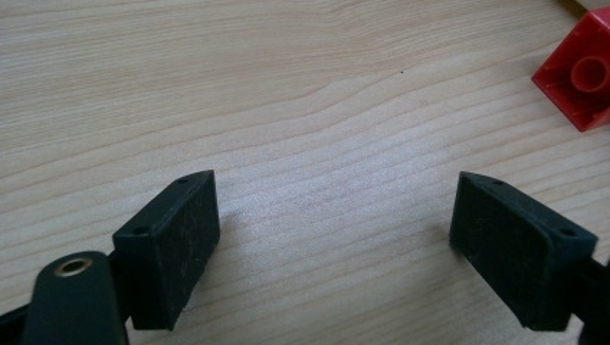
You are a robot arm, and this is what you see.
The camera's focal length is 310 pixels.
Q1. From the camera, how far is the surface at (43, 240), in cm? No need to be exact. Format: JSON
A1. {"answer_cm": 10}

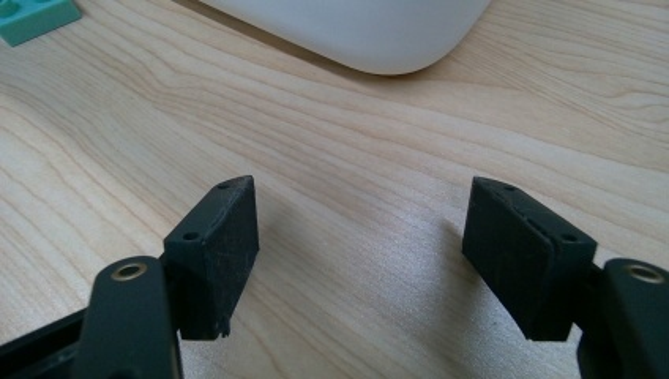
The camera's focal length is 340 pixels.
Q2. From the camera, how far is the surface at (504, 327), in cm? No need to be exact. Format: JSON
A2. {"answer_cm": 9}

